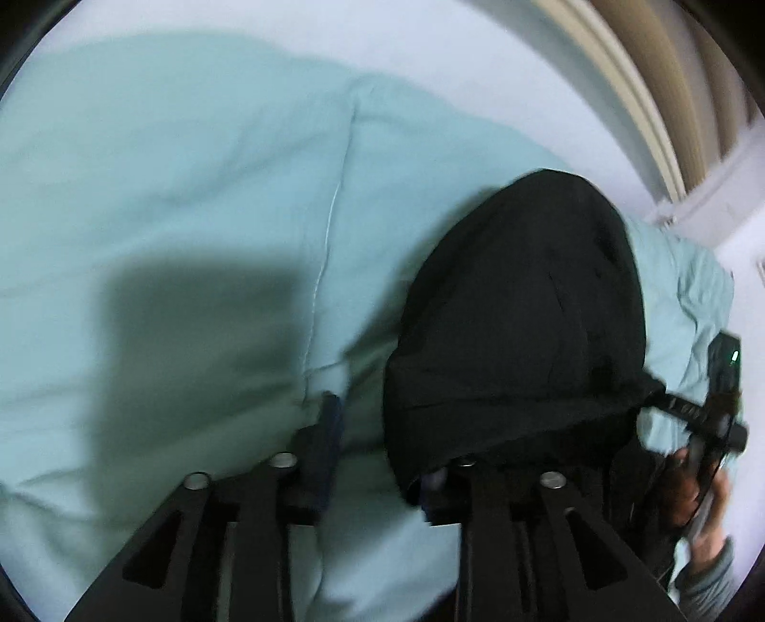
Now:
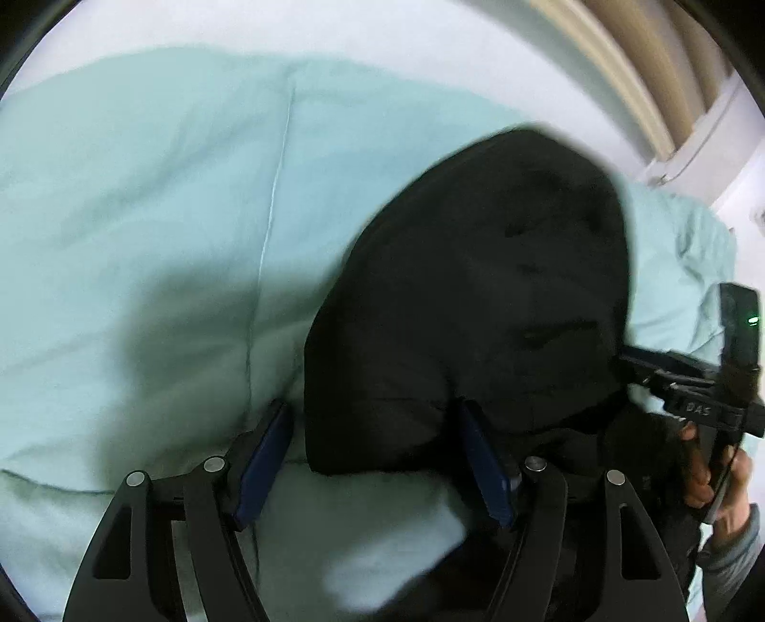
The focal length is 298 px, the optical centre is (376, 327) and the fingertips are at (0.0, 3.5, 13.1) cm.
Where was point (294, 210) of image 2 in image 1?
[352, 238]
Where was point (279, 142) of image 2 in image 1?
[339, 162]
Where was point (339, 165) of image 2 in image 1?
[398, 196]
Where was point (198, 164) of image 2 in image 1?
[255, 175]
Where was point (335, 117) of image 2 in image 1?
[395, 144]
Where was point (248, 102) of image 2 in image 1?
[313, 115]
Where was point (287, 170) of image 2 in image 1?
[346, 193]
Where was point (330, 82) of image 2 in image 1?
[391, 105]
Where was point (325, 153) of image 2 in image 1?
[385, 181]
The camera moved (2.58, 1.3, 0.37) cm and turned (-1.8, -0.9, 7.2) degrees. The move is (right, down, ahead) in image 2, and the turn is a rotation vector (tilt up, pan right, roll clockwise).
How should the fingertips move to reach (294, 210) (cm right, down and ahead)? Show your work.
Match in image 1: (352, 238)
Lens distortion: too large to triangulate
Estimated depth ≈ 13.6 cm
Right of the camera ≈ -4.1 cm
Down from the camera ≈ -5.8 cm
From the fingertips = (right, down, depth) − fingertips = (-4.1, -5.8, 13.6) − (0.0, 3.5, 13.1) = (-4.1, -9.3, 0.5) cm
Between the fingers? no
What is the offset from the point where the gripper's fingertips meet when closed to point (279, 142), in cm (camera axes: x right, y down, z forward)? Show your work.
Match in image 1: (339, 162)
Lens distortion: too large to triangulate
Estimated depth ≈ 13.9 cm
Right of the camera ≈ -5.5 cm
Down from the camera ≈ -10.5 cm
From the fingertips = (right, down, depth) − fingertips = (-5.5, -10.5, 13.9) − (0.0, 3.5, 13.1) = (-5.5, -14.0, 0.8) cm
Between the fingers? no
